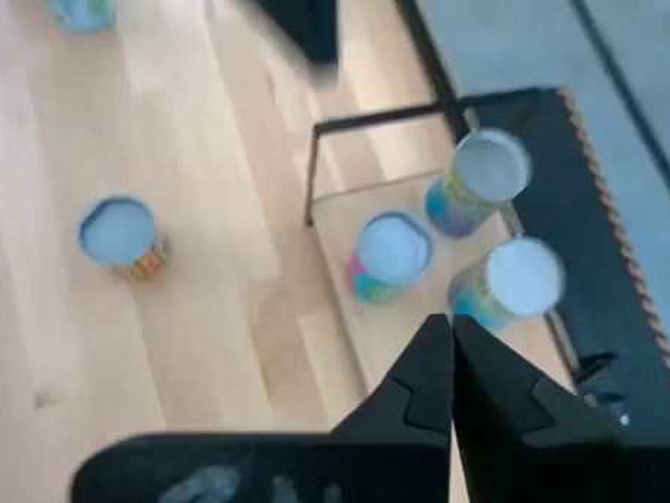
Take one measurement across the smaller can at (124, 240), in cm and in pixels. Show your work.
Real size ≈ 6.0 cm
Edge pixels: (109, 264), (147, 206)
Apparent size = √((147 - 109)² + (264 - 206)²) = 69 px
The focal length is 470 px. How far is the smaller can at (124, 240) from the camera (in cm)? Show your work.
Distance = focal length × real size / apparent size = 470 × 6.0 / 69 = 40.9 cm
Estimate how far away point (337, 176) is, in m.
0.531
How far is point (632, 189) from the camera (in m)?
1.724
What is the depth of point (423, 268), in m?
0.388
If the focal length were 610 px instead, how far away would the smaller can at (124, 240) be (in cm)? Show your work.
Distance = focal length × real size / apparent size = 610 × 6.0 / 69 = 53.0 cm
